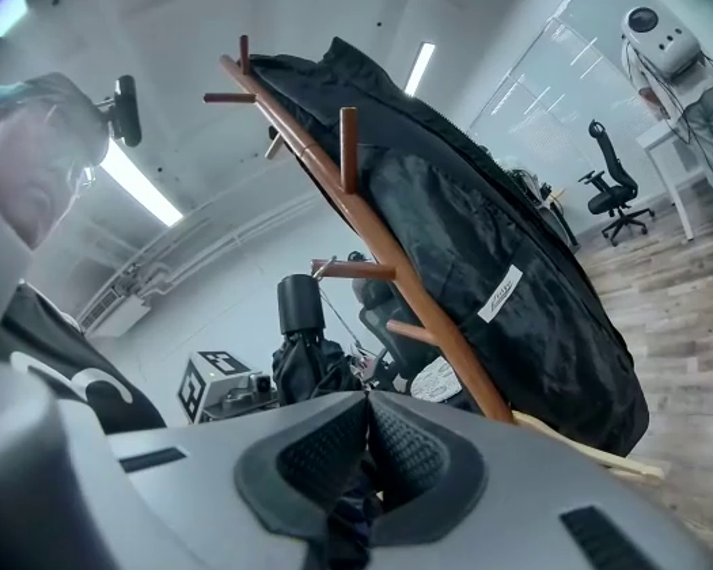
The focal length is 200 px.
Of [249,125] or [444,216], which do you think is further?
[249,125]

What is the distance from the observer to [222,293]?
109.97 inches

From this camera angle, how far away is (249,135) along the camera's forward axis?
236.3cm

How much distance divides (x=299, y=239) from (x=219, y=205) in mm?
1283

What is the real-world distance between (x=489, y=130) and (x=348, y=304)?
364.6 cm

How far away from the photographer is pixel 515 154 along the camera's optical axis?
7.740 ft

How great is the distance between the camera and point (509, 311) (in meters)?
0.159

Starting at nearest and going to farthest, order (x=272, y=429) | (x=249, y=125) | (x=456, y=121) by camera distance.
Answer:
(x=272, y=429)
(x=249, y=125)
(x=456, y=121)

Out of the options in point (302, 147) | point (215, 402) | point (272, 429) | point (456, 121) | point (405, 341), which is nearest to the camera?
point (272, 429)

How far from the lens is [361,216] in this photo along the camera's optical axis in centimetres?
23.9

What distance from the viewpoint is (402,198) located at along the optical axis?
208mm

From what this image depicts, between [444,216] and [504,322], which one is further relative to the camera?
[444,216]

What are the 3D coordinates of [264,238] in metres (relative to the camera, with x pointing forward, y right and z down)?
(3.088, -1.452, -0.741)

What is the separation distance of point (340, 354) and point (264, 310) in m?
2.989

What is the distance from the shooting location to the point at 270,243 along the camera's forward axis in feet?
10.128

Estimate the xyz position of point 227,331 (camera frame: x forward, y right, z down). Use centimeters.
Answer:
(268.7, -187.1, 65.3)

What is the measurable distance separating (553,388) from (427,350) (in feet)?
3.936

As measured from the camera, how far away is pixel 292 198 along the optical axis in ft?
10.400

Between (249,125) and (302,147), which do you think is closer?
(302,147)

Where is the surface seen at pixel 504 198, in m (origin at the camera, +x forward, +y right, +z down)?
(0.171, 0.148, -0.090)

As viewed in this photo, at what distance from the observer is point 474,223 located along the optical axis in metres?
0.177

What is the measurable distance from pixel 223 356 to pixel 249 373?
44 millimetres

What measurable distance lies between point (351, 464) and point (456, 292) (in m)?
0.168
